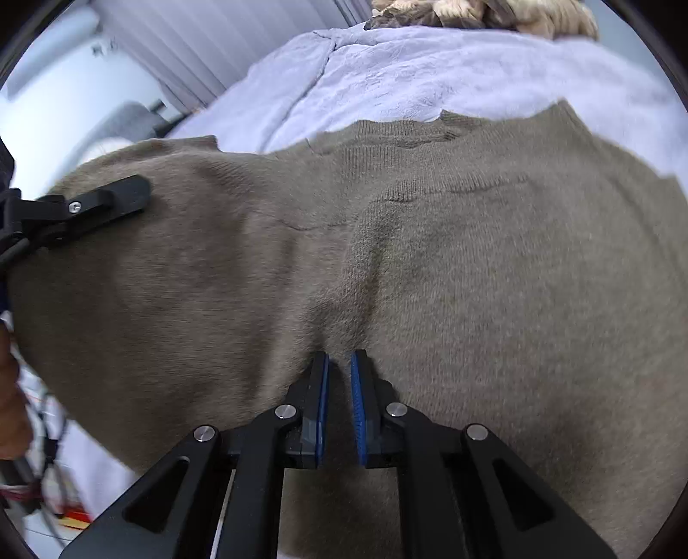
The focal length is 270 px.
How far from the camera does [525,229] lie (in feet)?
0.306

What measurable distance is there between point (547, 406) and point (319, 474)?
8.9 cm

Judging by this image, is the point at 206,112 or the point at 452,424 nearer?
the point at 452,424

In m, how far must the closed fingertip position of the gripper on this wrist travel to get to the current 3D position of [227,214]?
0.101

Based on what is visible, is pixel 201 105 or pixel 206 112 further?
pixel 201 105

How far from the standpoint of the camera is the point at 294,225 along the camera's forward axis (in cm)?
14.9

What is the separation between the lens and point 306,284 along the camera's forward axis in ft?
0.417

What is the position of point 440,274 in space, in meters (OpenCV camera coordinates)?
(0.043, -0.008, 0.105)

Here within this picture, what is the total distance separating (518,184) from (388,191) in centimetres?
7.1

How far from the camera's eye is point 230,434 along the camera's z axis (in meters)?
0.066

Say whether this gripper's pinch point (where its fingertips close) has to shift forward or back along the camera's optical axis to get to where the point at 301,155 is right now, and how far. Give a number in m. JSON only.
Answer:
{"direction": "forward", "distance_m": 0.062}

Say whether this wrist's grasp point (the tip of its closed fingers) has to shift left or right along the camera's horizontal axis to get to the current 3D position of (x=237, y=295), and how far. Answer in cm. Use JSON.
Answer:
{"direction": "left", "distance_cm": 4.7}

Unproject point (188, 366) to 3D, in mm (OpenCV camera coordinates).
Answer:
(-61, 30, 93)

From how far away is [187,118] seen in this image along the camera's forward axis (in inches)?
42.61

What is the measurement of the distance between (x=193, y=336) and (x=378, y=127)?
18.1 cm

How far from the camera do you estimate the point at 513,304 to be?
85 millimetres

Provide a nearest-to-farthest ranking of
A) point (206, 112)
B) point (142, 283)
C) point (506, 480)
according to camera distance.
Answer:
point (506, 480), point (142, 283), point (206, 112)

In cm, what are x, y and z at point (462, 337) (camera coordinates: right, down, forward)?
(4.7, 1.6, 9.1)

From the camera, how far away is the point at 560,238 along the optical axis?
8.2 centimetres

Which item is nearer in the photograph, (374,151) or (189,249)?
(189,249)

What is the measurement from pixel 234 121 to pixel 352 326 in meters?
0.482

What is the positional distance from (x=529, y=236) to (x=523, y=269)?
0.018 metres

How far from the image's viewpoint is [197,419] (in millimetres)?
89

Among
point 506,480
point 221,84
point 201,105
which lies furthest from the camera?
point 201,105

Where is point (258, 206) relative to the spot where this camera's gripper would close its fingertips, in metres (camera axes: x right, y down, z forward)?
(-0.048, -0.089, 0.018)

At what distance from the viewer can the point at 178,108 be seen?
4.814ft

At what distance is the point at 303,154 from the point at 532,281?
0.602ft
